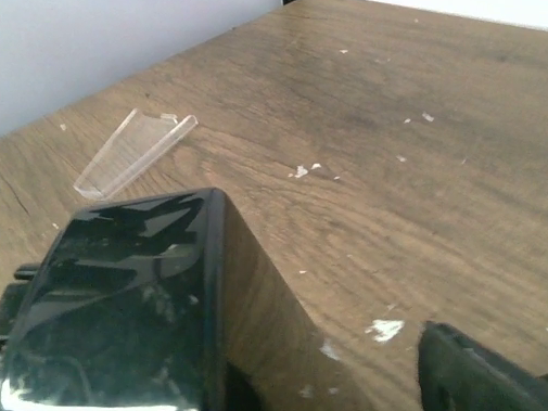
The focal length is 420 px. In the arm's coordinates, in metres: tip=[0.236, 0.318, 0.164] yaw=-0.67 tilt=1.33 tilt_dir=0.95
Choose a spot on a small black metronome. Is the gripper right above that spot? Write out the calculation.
Small black metronome: pixel (125, 316)
Going straight down, the gripper lands: below the picture
Error right in the picture ≈ -0.015 m
Error up in the picture ≈ -0.012 m, ignoring height (the point only appears above the landing spot because of the viewpoint)
Picture right, in the arm's axes = (cos(yaw), sin(yaw)) = (cos(-0.67), sin(-0.67)) = (0.784, -0.621)
Picture up, in the arm's axes = (-sin(yaw), cos(yaw)) = (0.621, 0.784)
Move = error right * picture right + error up * picture up = -0.015 * (0.784, -0.621) + (-0.012) * (0.621, 0.784) = (-0.019, 0.000) m
Target = tip + move = (0.236, 0.318) + (-0.019, 0.000) = (0.217, 0.318) m
Length of the move = sqrt((-0.019)^2 + 0.000^2) = 0.019 m
Lined up (within 0.02 m)? 0.019 < 0.02, so yes
